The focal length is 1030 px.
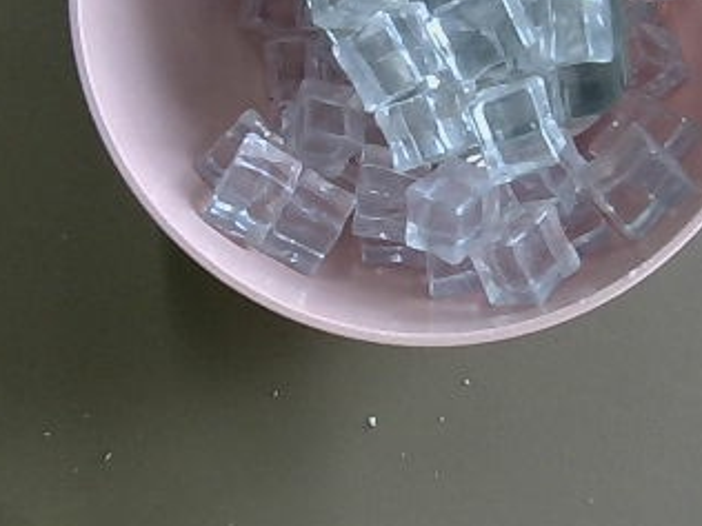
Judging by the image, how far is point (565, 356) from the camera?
1.222 feet

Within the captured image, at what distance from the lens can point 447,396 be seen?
37.6 cm

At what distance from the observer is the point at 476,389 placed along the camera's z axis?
37.5cm

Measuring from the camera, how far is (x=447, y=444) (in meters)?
0.375

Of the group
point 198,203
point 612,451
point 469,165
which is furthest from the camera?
point 612,451

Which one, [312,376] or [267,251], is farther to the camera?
[312,376]

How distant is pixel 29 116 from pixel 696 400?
268 mm

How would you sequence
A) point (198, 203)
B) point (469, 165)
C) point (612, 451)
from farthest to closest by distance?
point (612, 451)
point (198, 203)
point (469, 165)

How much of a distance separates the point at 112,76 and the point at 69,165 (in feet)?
0.321

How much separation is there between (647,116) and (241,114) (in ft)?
0.456

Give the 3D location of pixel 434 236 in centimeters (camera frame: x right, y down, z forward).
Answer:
(2.5, -0.8, 30.5)

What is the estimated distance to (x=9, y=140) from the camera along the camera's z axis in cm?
39.2

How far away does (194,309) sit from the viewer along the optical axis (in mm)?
384

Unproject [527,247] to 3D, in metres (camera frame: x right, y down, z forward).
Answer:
(0.051, -0.005, 0.297)

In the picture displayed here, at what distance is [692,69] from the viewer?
32.5 centimetres

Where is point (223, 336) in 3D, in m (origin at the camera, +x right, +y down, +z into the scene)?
(-0.047, 0.027, 0.383)

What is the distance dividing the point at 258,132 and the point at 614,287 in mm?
125

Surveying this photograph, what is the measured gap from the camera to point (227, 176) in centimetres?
31.7

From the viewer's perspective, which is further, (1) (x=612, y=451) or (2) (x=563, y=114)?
(1) (x=612, y=451)

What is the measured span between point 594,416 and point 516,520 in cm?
4.8

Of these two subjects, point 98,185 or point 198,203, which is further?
point 98,185

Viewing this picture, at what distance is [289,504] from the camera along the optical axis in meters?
0.379

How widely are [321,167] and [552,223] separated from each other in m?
0.076
